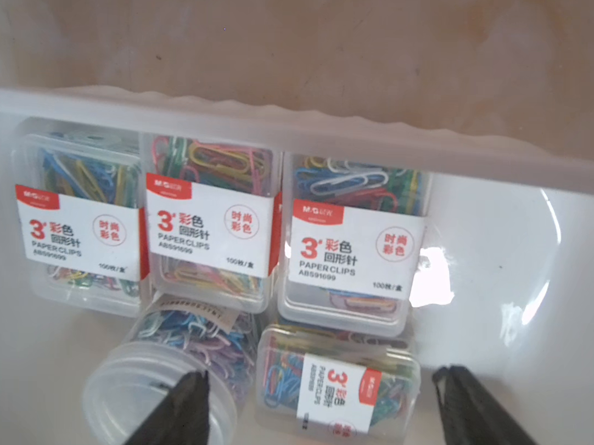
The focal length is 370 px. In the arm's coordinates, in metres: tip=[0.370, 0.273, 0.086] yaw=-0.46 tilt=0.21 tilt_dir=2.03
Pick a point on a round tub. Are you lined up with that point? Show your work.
Round tub: at (156, 369)
Where the gripper would land: (343, 292)
Gap right in the image ≈ -0.067 m
Gap up in the image ≈ -0.024 m
Image right, in the arm's axes = (cos(yaw), sin(yaw)) = (cos(-0.46), sin(-0.46)) = (0.896, -0.444)
Image up, in the arm's axes = (-sin(yaw), cos(yaw)) = (0.444, 0.896)
Move = gap right · image right + gap up · image up = -0.067 · (0.896, -0.444) + (-0.024) · (0.444, 0.896) = (-0.071, 0.008) m
New position = tip + move = (0.370, 0.273) + (-0.071, 0.008) = (0.299, 0.281) m
Distance to move = √((-0.071)² + 0.008²) = 0.071 m
Lined up (within 0.02 m)? 0.071 ≥ 0.02, so no
